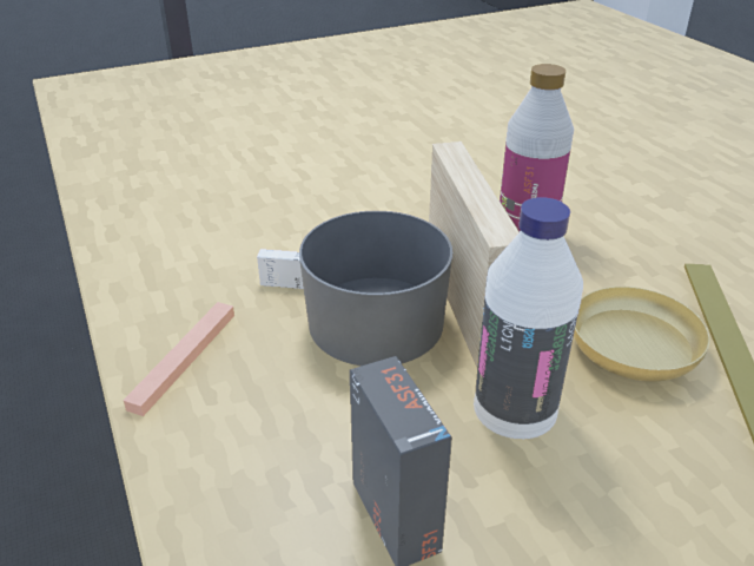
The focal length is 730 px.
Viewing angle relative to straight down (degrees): 54
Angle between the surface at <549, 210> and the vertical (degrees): 90
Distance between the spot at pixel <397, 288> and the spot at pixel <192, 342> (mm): 188
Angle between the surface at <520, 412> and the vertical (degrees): 0
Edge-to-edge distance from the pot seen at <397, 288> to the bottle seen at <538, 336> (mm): 55
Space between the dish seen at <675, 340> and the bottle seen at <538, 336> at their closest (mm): 43
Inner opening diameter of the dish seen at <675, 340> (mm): 104
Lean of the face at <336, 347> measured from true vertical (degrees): 3
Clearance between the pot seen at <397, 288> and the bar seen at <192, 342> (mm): 65
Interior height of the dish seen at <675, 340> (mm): 19
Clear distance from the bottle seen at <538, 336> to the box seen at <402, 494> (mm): 78
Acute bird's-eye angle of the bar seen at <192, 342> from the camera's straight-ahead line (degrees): 22
